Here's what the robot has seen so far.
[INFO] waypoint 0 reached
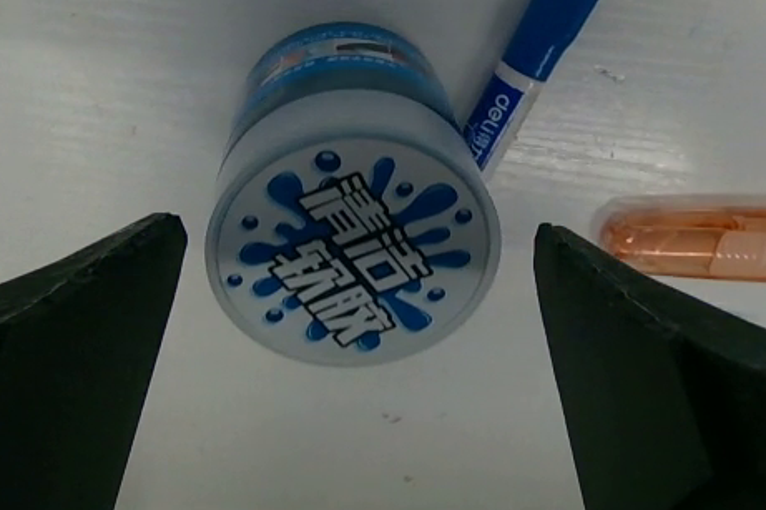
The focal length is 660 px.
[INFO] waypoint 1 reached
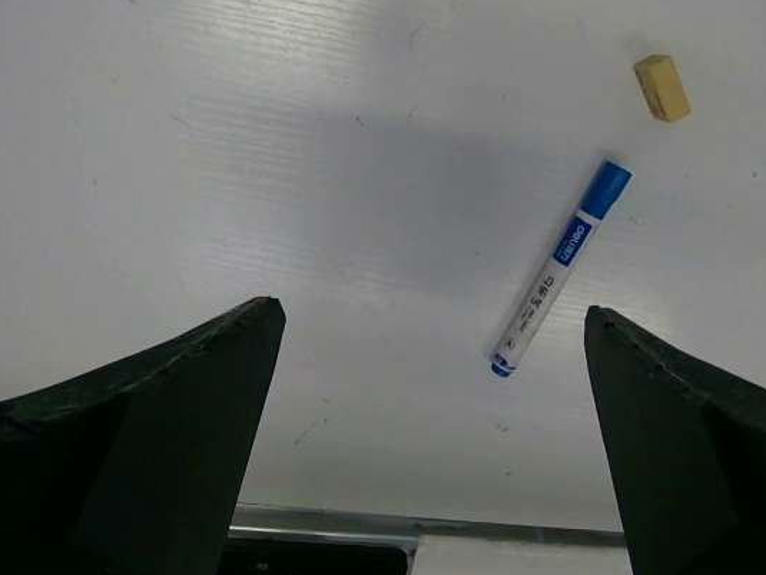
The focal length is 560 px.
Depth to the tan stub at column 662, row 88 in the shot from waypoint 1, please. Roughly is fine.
29 centimetres or so.

